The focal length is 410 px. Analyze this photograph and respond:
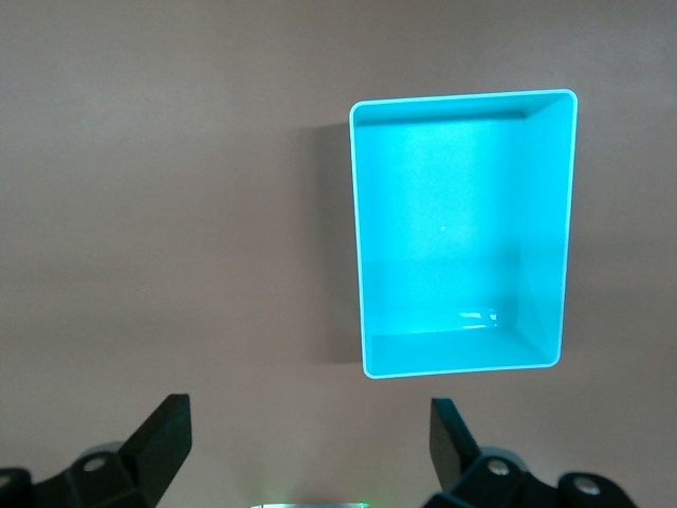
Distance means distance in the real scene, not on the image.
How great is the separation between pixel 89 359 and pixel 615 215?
2.550 ft

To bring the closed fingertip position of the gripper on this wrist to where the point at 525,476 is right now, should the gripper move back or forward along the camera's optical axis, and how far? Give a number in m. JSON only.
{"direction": "back", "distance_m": 0.062}

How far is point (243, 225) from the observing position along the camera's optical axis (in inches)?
21.89

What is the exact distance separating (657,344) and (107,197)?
2.667 feet

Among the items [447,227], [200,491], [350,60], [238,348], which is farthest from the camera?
[200,491]

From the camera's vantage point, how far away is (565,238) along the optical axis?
0.455 m

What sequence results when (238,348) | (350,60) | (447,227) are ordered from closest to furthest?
1. (350,60)
2. (447,227)
3. (238,348)

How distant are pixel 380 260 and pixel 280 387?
24.3 centimetres

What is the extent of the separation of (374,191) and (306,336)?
22.9 centimetres

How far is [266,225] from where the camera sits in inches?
21.90

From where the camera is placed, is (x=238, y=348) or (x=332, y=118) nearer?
(x=332, y=118)

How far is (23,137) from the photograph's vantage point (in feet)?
1.728

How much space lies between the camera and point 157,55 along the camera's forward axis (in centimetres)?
50.7

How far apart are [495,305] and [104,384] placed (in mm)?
588

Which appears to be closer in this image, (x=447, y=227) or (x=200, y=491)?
(x=447, y=227)

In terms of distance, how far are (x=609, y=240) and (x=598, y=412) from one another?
0.271m

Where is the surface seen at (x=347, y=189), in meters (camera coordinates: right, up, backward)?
(0.009, 0.087, -0.546)

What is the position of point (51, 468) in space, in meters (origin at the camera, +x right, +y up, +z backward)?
(-0.456, -0.335, -0.639)

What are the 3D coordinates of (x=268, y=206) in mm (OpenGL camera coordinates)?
(-98, 65, -551)

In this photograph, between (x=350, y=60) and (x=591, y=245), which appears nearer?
(x=350, y=60)

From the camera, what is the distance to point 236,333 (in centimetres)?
59.1

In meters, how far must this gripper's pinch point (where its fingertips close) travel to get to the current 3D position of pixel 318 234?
0.406

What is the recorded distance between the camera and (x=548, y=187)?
0.485 metres

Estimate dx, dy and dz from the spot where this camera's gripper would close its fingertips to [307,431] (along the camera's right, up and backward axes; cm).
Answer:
(-4.1, -21.1, -46.5)

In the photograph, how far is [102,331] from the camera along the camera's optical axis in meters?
0.588

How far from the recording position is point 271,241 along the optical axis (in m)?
0.561

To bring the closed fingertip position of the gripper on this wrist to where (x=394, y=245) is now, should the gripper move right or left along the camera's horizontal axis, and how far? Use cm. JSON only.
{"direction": "right", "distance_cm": 8.3}
